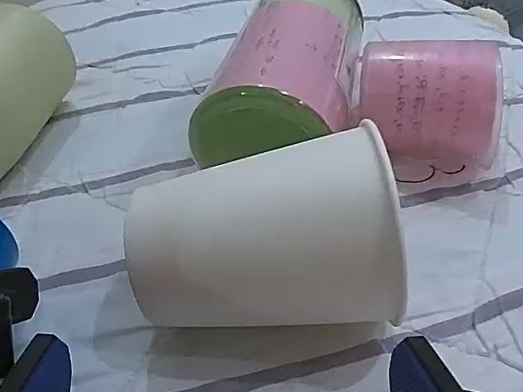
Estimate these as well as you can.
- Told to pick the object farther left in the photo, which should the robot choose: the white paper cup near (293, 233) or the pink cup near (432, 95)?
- The white paper cup.
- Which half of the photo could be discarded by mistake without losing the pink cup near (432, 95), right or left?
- Left.
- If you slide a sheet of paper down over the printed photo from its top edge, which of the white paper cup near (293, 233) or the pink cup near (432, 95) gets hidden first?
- The pink cup.
